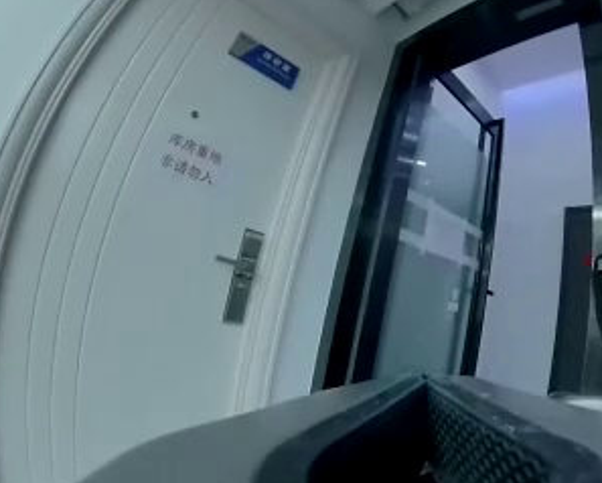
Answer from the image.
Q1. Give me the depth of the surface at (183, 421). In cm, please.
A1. 97.8 cm

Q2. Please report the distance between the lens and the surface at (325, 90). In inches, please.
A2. 50.1 in

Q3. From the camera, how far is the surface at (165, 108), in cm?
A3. 99.2 cm

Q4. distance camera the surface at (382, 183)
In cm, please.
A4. 125.9 cm

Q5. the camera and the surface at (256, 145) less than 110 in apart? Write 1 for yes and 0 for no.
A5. 1

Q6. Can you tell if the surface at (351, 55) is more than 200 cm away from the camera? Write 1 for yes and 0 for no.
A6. 0

